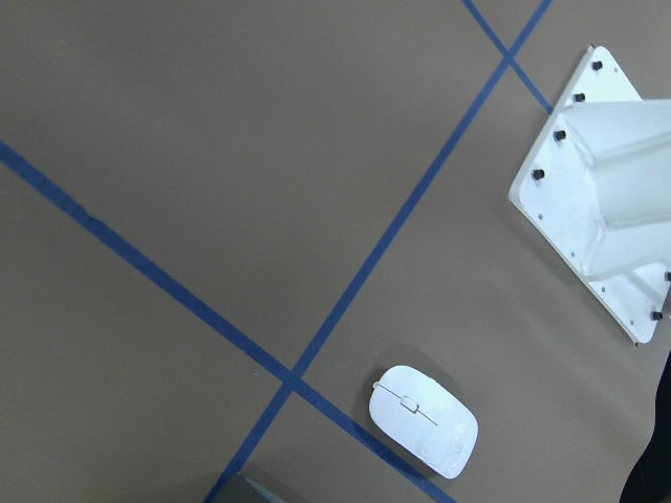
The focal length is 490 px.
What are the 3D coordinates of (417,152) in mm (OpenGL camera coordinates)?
(73, 90, -431)

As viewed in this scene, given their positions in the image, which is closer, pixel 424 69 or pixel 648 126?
pixel 424 69

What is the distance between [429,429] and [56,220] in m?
0.305

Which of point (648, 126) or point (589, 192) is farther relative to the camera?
point (589, 192)

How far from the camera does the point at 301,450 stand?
358 millimetres

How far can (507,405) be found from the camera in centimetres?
45.3

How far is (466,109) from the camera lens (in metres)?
0.462

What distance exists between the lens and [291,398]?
35.9 centimetres

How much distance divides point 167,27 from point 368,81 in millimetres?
164

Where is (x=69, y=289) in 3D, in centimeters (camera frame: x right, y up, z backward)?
(-16.3, -2.2, -29.9)

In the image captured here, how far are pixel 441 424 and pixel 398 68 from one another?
305mm

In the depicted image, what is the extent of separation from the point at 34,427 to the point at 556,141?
50.8 centimetres

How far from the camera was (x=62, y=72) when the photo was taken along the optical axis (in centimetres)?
30.7

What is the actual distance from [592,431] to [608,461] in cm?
4.0

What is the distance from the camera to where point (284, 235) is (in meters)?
0.367

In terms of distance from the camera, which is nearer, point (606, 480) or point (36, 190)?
point (36, 190)

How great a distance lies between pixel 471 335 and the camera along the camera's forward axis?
440 millimetres

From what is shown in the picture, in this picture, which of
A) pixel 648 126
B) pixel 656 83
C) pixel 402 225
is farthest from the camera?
pixel 656 83

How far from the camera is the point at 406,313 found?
0.411 m

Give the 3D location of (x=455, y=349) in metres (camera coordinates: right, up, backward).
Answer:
(0.106, -0.085, -0.431)

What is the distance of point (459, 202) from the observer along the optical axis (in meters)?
0.448

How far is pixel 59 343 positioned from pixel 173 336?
66 millimetres

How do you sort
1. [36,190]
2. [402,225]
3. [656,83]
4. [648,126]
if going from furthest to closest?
[656,83] > [648,126] > [402,225] > [36,190]
